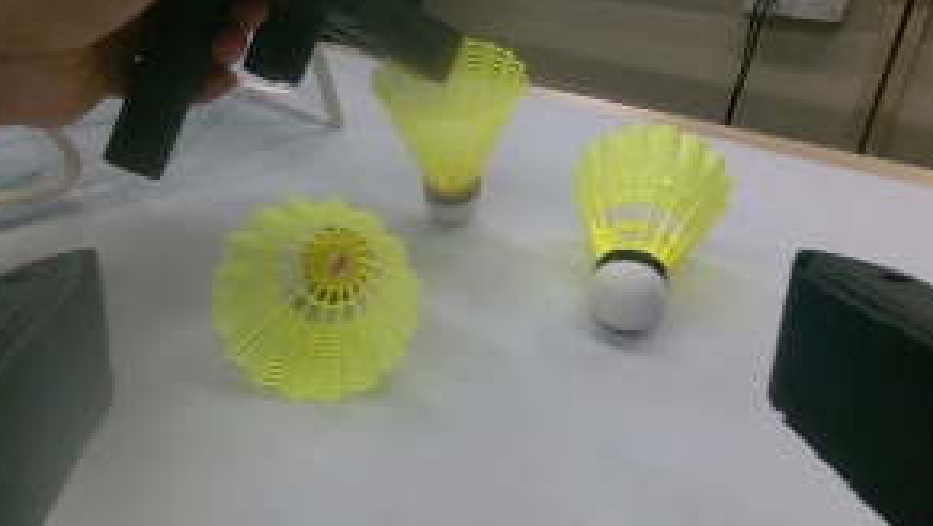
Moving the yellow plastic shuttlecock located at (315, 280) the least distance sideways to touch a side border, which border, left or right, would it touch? Left.
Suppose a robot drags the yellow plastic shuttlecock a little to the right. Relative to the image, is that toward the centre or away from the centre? Toward the centre.
